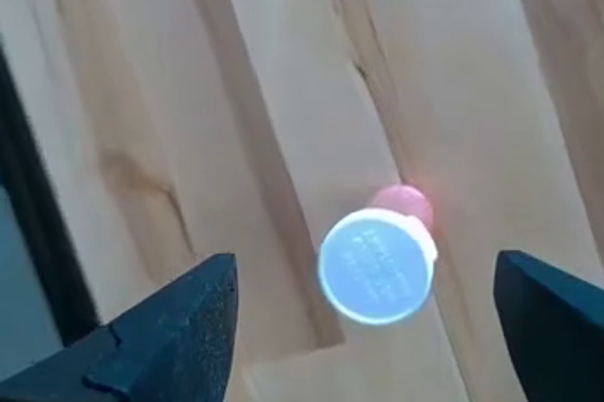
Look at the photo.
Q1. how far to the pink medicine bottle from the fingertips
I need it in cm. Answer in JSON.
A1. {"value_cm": 1.8}

